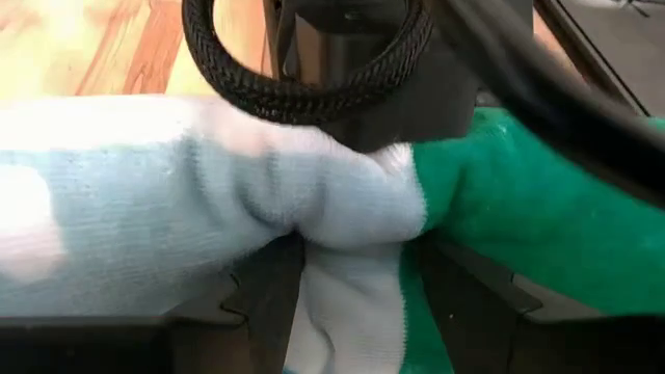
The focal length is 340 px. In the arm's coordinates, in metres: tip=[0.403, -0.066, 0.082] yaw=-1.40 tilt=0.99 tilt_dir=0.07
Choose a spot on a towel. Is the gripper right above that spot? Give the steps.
Towel: pixel (348, 234)
Spot straight below the gripper: (367, 246)
Gap right in the image ~ -0.010 m
Gap up in the image ~ -0.005 m, after correcting for the viewing angle (in raw pixels, the point is above the landing spot)
Image right, in the arm's axes = (cos(yaw), sin(yaw)) = (cos(-1.40), sin(-1.40)) = (0.170, -0.985)
Image up, in the arm's axes = (-sin(yaw), cos(yaw)) = (0.985, 0.170)
Move = gap right * image right + gap up * image up = -0.010 * (0.170, -0.985) + (-0.005) * (0.985, 0.170) = (-0.007, 0.009) m
New position = tip + move = (0.403, -0.066) + (-0.007, 0.009) = (0.396, -0.057) m
Distance to move = sqrt((-0.007)**2 + 0.009**2) = 0.011 m
Lined up (within 0.02 m)? 0.011 < 0.02, so yes
